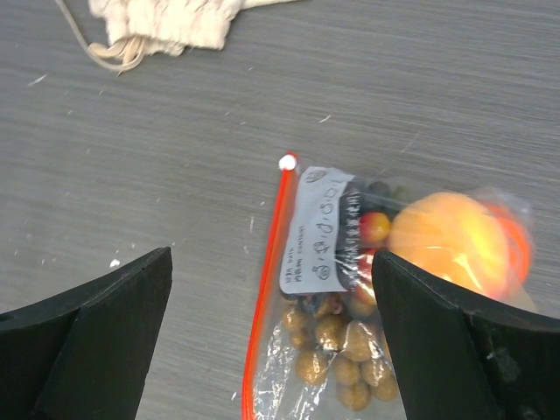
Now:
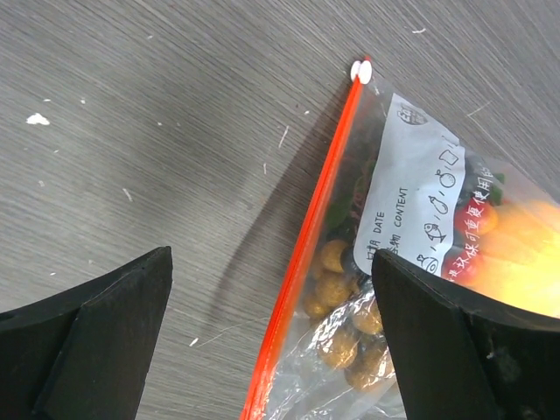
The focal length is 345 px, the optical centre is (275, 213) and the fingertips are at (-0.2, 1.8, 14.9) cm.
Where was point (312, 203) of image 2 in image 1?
[266, 260]
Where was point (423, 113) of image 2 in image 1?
[329, 170]
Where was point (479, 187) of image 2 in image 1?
[350, 204]
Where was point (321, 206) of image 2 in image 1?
[272, 260]
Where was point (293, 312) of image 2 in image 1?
[260, 341]
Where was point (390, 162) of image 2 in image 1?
[295, 213]
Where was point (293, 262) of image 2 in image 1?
[257, 304]
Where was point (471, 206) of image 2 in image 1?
[349, 219]
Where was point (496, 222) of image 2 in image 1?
[387, 224]
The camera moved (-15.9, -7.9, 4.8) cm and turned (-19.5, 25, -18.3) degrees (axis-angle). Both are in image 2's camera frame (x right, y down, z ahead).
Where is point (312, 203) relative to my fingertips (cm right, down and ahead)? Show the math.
Same point in image 1: (266, 260)
Lens distortion: small
Without the rotation = (266, 260) rotated by (19.5, -25, 18.3) degrees = (106, 107)
Shift in x = 106 − 312 = -206 px
Pixels from centre = 106 − 275 = -169 px
Depth = (focal length × move right − pixels from centre × move ahead) / shift = (345 × (-15.9) − (-169) × 4.8) / (-206) = (-5485.5 − (-811.2)) / (-206) = -4674.3 / (-206) = 22.7 cm
Right of the camera = (x − centre x) × depth / focal length = (312 − 275) × 22.7 / 345 = 2.4 cm
Down from the camera = (y − centre y) × depth / focal length = (203 − 213) × 22.7 / 345 = -0.7 cm
From the fingertips = (right, down, depth) − fingertips = (2.4, -0.7, 22.7) − (-0.2, 1.8, 14.9) = (2.6, -2.5, 7.8) cm
Between the fingers? no
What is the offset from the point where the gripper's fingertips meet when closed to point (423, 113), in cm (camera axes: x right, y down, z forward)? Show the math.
Same point in image 1: (329, 170)
Lens distortion: small
Without the rotation = (329, 170) rotated by (19.5, -25, 18.3) degrees = (208, 35)
Shift in x = 208 − 423 = -215 px
Pixels from centre = 208 − 275 = -67 px
Depth = (focal length × move right − pixels from centre × move ahead) / shift = (345 × (-15.9) − (-67) × 4.8) / (-215) = (-5485.5 − (-321.6)) / (-215) = -5163.9 / (-215) = 24.0 cm
Right of the camera ≈ 10.4 cm
Down from the camera ≈ -7.1 cm
From the fingertips = (right, down, depth) − fingertips = (10.4, -7.1, 24.0) − (-0.2, 1.8, 14.9) = (10.6, -8.9, 9.1) cm
Between the fingers? no
